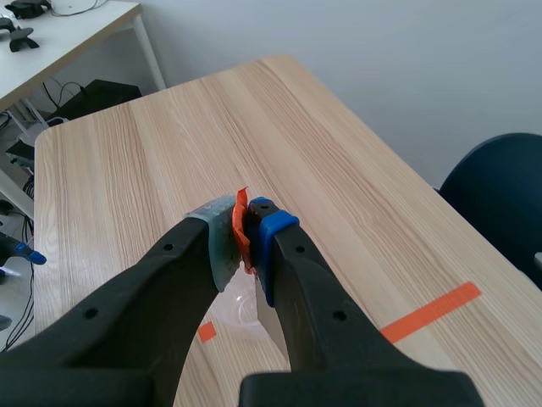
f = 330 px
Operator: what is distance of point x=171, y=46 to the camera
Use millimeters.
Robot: Approximately 1209 millimeters.
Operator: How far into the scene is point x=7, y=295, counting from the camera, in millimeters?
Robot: Approximately 1290 millimeters.
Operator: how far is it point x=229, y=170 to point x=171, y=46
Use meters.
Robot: Approximately 0.860 meters.
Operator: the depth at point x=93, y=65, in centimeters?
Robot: Approximately 131.6 centimeters.
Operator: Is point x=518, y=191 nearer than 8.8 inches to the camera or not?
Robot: No.
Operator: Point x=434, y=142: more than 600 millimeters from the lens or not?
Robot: Yes.
